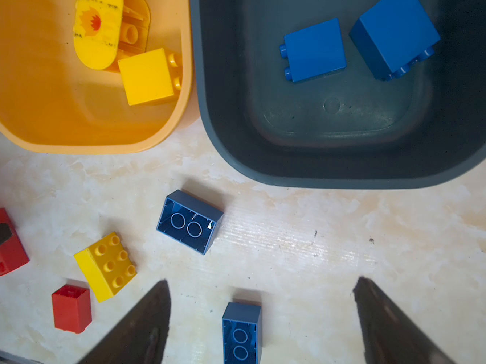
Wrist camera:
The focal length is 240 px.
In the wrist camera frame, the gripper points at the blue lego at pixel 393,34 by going up.
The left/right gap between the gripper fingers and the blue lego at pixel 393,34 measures 8.2 centimeters to the right.
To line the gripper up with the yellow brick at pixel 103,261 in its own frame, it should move 14.5 centimeters to the left and 9.6 centimeters down.
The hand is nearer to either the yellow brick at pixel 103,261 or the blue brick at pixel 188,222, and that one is the blue brick.
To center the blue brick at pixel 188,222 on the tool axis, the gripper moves 6.2 centimeters to the left and 5.6 centimeters down.
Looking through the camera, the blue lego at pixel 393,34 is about 14.8 centimeters away.
